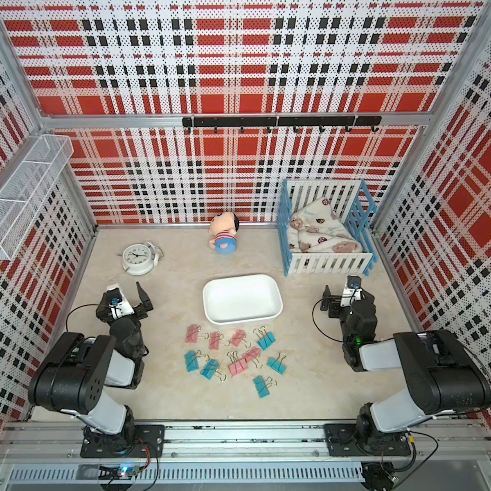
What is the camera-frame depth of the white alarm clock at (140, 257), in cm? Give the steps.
Physical span ≈ 12.6 cm
Edge pixels: (128, 245), (152, 269)
Apparent span = √((152 − 128)² + (269 − 245)²) = 34 px
Focal length ≈ 300 px
Distance from the camera = focal length × physical span ÷ apparent span = 300 × 12.6 ÷ 34 = 111.2 cm
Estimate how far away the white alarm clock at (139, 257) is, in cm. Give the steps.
Physical span ≈ 14.4 cm
Edge pixels: (125, 271), (153, 243)
Apparent span = √((153 − 125)² + (271 − 243)²) = 40 px
Distance from the camera = focal length × physical span ÷ apparent span = 300 × 14.4 ÷ 40 = 108.0 cm
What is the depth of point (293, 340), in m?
0.928
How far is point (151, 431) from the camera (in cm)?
75.9
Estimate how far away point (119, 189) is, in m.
1.161
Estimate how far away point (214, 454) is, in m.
0.740
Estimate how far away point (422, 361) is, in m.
0.479
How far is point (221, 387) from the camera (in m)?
0.844
